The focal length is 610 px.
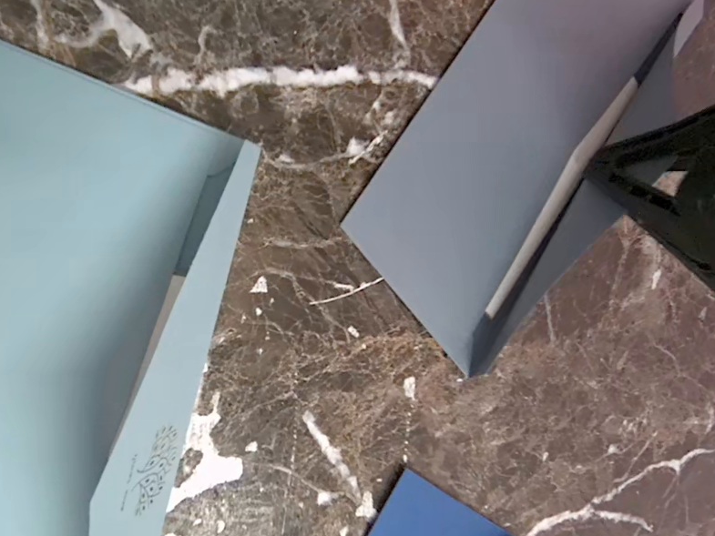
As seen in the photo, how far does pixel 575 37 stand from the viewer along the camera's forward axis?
31.1 cm

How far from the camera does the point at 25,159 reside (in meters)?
0.17

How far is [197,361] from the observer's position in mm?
212

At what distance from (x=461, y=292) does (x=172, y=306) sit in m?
0.15

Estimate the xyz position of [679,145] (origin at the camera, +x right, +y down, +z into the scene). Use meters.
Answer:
(0.125, -0.044, 0.278)

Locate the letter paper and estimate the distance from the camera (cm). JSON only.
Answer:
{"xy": [562, 200], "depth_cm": 32.7}

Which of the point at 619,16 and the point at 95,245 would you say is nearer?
the point at 95,245

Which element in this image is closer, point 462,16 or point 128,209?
point 128,209

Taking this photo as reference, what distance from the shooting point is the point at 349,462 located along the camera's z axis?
0.27 m

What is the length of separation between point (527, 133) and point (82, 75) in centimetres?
20.1

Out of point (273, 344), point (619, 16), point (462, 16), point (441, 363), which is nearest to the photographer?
point (273, 344)

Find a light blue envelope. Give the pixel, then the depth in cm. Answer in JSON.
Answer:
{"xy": [4, 379], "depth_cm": 17.5}

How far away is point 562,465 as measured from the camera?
37.5 centimetres

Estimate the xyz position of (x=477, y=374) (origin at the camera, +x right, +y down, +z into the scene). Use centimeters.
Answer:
(5.6, 5.1, 31.0)

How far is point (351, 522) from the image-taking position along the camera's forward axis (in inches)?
10.93

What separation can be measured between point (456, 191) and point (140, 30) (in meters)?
0.15

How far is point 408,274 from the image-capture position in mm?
274

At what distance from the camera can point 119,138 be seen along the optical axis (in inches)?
7.41

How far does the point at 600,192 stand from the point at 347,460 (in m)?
0.17
